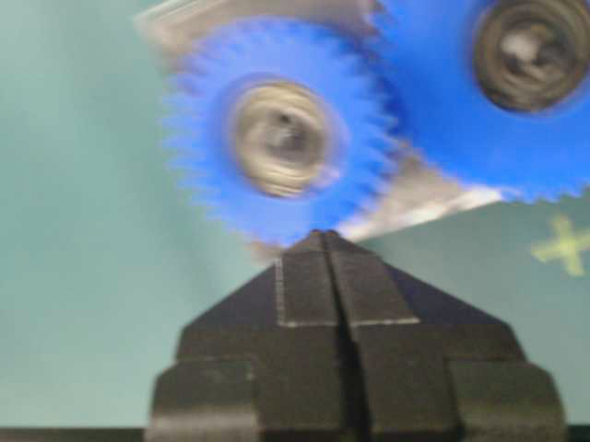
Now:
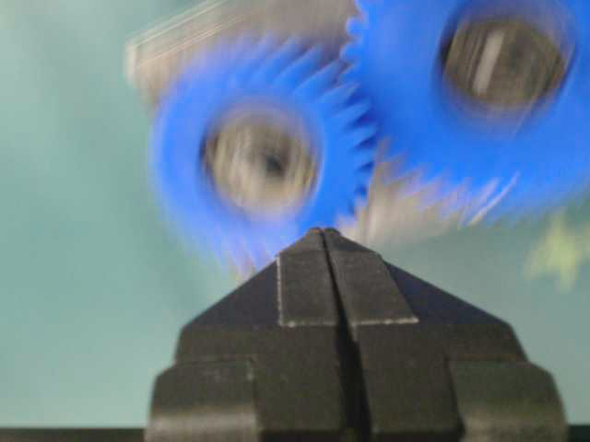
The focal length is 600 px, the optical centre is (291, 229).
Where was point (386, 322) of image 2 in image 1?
on the gripper
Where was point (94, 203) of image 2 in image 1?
[142, 216]
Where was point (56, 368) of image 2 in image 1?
[92, 366]
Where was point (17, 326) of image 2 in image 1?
[58, 324]
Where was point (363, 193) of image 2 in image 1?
moved
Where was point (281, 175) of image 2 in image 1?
moved
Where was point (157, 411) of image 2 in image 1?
on the gripper
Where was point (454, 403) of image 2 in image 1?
on the gripper
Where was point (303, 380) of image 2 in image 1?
on the gripper
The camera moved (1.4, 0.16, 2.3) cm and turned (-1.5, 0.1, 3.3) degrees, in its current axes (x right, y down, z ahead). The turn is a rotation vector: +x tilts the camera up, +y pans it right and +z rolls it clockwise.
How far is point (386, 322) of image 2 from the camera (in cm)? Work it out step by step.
Same point in image 1: it moves with the camera, so can't triangulate
Depth ~ 9.4 cm
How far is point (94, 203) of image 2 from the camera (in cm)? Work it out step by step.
Same point in image 1: (142, 216)
Lens distortion: small
Without the rotation = (142, 216) rotated by (1.5, -0.1, -3.3) degrees = (140, 209)
Parallax in x = 140 - 94 = 46 px
Pixels from centre = 140 - 291 = -151 px
Depth = (focal length * move right - pixels from centre * move ahead) / parallax = (600 * 1.4 - (-151) * 2.3) / 46 = (840 - (-347.3)) / 46 = 1187.3 / 46 = 25.8 cm
